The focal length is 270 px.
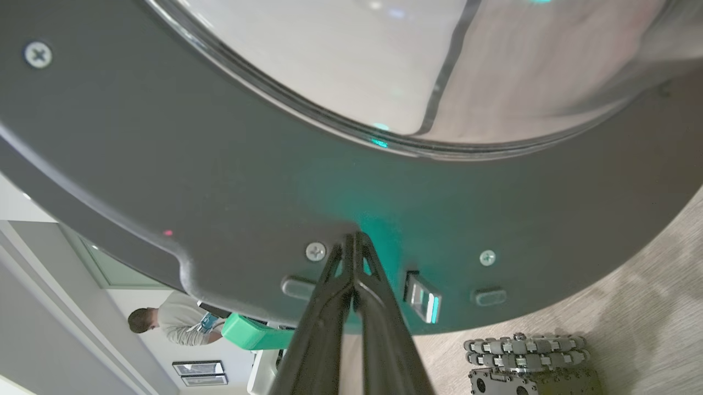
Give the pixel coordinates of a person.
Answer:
(165, 323)

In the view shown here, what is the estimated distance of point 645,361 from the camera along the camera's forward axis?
28.0cm

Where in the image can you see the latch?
(422, 297)
